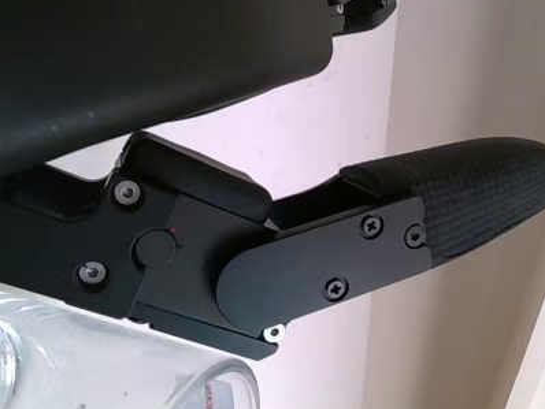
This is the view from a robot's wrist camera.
camera-to-cup at (11, 404) distance: 0.158 meters.
estimated 3D distance, the cup at (11, 404) to point (389, 311): 0.645 meters.
point (488, 96) camera range: 0.518 meters.
est. distance point (381, 118) to point (395, 121): 0.030 meters.
estimated depth of point (448, 394): 0.808 meters.
point (389, 311) z distance from camera: 0.751 meters.
viewer distance to point (395, 121): 0.560 meters.
